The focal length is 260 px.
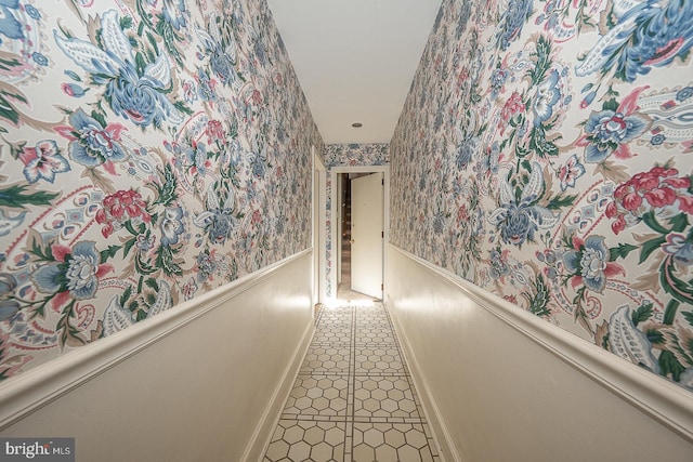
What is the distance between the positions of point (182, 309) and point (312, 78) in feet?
7.00

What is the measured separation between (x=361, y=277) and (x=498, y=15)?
382cm

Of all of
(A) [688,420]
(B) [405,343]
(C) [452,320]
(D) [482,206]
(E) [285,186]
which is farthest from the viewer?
(B) [405,343]

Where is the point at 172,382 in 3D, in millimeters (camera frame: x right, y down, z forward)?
(-484, 422, 730)

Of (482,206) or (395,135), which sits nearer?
(482,206)

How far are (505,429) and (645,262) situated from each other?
683 mm

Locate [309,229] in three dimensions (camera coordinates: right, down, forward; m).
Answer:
(-0.40, -0.01, 2.80)

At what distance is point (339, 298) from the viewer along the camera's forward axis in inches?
165

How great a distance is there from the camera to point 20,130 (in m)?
0.42

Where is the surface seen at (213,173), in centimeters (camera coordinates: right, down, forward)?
(-47, -20, 93)

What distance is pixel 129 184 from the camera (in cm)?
60

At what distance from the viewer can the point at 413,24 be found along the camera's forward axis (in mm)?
1626

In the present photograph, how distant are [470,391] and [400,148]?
245 centimetres

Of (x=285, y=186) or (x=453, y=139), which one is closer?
(x=453, y=139)

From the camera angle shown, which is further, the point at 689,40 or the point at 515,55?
the point at 515,55

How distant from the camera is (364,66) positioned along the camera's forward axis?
6.76 feet

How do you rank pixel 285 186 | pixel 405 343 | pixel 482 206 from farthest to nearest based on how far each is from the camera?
1. pixel 405 343
2. pixel 285 186
3. pixel 482 206

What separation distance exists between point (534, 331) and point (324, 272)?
332cm

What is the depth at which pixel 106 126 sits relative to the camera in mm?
548

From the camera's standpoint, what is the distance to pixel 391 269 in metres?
3.41

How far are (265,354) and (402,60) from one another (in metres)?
2.21

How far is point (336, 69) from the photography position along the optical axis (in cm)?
211

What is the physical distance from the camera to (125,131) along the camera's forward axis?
59 centimetres
